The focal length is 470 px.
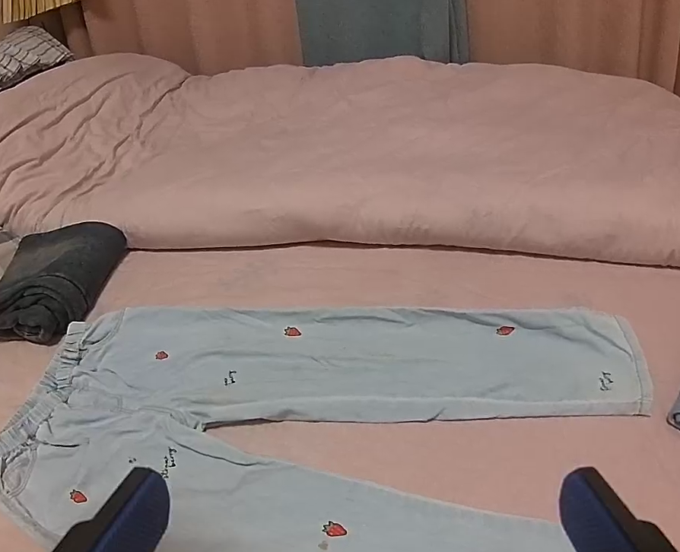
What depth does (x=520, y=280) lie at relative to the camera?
55.1 centimetres

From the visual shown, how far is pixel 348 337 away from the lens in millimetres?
510

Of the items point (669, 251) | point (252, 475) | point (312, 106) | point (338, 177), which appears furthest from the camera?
point (312, 106)

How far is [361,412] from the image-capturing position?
42.4cm

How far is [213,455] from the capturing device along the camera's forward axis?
0.400 meters

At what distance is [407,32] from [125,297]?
101.4 centimetres

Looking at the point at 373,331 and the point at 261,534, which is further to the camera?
the point at 373,331

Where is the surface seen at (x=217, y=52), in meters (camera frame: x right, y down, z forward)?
(-0.397, -0.726, 1.339)

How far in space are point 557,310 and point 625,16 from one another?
1018 mm

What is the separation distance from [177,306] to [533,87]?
85.7cm

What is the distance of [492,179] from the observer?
0.602 m

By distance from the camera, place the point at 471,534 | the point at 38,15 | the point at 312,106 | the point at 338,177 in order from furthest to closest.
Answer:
the point at 38,15 → the point at 312,106 → the point at 338,177 → the point at 471,534

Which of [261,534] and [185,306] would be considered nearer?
[261,534]

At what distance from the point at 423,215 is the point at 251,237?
250 mm

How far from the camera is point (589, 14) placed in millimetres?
988

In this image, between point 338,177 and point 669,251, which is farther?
point 338,177

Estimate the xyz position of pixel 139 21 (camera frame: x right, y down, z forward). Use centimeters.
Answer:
(-68.4, -88.4, 131.2)

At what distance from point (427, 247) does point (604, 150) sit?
0.359 m

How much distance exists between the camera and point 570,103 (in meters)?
0.845

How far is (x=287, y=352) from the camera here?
505 mm

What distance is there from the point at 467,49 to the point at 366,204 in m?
0.807

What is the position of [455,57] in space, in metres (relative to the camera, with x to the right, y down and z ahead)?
(0.293, -0.591, 1.120)

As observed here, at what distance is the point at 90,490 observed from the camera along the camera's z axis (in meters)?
0.376
